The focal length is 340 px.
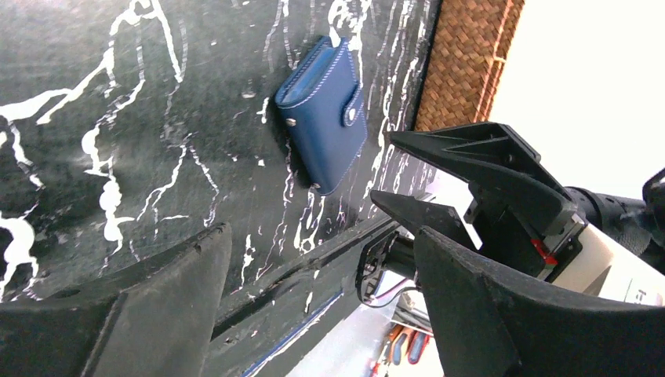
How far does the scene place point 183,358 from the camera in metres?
0.10

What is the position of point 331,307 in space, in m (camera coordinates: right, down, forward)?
(0.006, 0.148, 0.435)

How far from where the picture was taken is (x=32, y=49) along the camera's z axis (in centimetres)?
10.9

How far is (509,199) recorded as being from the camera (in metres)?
0.20

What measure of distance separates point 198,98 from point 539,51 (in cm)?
70.4

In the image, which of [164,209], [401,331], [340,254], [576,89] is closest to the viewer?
[164,209]

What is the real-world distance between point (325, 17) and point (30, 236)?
0.21 metres

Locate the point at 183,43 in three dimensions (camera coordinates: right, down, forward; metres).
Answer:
(-0.065, -0.067, 0.152)

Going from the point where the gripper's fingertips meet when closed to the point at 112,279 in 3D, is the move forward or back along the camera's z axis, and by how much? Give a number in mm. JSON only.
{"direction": "back", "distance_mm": 64}

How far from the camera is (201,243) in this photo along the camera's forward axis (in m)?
0.12

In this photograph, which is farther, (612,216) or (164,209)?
(612,216)

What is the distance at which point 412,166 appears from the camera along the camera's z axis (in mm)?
556

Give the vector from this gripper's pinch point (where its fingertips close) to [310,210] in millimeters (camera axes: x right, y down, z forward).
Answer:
(-12, 0, 158)

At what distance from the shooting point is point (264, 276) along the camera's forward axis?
277 millimetres

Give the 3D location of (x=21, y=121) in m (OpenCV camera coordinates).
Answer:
(-0.102, -0.024, 0.112)

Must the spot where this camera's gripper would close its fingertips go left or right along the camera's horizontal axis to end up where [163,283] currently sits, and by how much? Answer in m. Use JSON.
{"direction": "left", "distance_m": 0.040}

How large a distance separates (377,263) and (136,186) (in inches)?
16.30

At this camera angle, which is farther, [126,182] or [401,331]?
[401,331]

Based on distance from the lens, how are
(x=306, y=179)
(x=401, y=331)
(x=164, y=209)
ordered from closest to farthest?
(x=164, y=209) → (x=306, y=179) → (x=401, y=331)

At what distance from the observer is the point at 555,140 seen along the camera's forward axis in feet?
2.14

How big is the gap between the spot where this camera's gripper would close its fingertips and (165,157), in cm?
8.4

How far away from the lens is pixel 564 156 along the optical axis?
2.134ft

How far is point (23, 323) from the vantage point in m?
0.05

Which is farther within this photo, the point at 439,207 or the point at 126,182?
the point at 439,207

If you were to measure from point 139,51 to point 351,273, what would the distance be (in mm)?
388

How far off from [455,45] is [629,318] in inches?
17.66

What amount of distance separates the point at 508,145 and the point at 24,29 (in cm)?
25.4
